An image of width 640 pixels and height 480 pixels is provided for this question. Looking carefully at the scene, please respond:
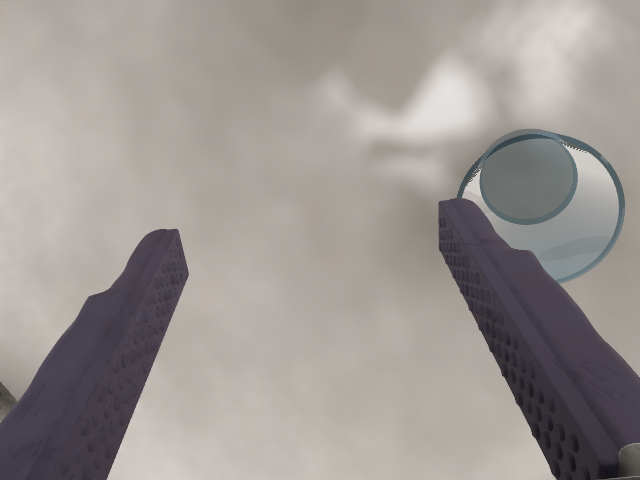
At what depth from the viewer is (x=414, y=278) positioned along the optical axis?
309 millimetres

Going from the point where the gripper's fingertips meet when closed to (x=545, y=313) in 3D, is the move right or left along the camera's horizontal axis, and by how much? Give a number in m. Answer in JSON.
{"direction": "right", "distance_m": 0.047}

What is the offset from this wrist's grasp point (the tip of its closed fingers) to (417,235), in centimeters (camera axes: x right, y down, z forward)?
(5.8, -0.2, 13.3)

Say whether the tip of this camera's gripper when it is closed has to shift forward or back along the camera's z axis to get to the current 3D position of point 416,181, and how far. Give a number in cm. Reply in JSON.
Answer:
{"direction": "forward", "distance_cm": 12.5}

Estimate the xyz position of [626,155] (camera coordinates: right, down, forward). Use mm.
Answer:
(149, -41, 258)

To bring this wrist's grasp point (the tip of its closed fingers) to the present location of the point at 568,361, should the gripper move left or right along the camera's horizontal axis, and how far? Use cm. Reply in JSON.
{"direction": "right", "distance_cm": 4.6}

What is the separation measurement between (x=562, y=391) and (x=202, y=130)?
279 millimetres

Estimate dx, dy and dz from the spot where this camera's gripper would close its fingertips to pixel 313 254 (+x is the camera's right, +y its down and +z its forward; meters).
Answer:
(-0.001, 0.009, 0.157)

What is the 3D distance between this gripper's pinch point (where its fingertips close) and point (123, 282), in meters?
0.059

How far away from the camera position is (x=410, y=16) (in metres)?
0.271

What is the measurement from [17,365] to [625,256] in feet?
1.469

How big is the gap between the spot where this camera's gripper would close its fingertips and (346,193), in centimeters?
14.3

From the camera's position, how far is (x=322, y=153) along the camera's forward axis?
306mm

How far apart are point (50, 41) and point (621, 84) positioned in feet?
1.092

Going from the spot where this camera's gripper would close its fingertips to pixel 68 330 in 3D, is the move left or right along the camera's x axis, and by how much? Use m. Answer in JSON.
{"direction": "left", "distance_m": 0.053}

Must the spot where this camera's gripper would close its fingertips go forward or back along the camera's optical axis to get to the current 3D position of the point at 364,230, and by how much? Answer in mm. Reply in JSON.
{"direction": "forward", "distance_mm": 143}

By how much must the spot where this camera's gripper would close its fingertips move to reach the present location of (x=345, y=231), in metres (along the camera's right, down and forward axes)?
(0.018, -0.004, 0.146)

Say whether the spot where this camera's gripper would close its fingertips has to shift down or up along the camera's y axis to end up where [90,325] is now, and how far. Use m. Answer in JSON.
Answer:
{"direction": "down", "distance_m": 0.020}

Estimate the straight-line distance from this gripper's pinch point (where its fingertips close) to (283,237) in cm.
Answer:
16.1

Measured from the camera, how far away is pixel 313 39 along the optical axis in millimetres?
289
